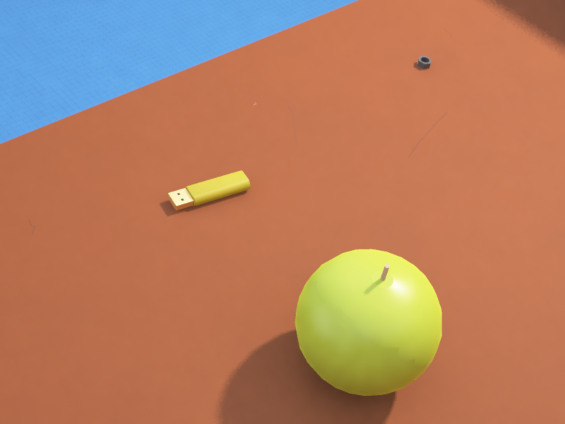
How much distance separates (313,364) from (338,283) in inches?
1.79

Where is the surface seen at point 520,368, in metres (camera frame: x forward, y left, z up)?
(0.503, -0.135, -0.089)

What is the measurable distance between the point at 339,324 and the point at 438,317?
54 millimetres

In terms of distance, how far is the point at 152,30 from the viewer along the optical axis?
195.4 centimetres

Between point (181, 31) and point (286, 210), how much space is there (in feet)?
4.834

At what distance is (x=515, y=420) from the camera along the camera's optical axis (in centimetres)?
47.9

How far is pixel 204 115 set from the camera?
2.025 ft

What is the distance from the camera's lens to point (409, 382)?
450 millimetres

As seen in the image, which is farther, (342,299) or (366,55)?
(366,55)

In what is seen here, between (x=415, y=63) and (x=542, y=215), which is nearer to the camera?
(x=542, y=215)

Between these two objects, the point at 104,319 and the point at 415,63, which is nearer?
the point at 104,319

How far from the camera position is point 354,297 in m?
0.435

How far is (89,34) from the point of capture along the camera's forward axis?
191.1cm

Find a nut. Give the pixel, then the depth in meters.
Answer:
(424,62), 0.688 meters

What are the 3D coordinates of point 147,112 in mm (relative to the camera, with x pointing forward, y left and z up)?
(612, 93, 69)

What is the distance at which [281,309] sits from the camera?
50.9cm

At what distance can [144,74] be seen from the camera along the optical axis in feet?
6.047

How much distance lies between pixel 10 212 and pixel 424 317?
25.7 centimetres
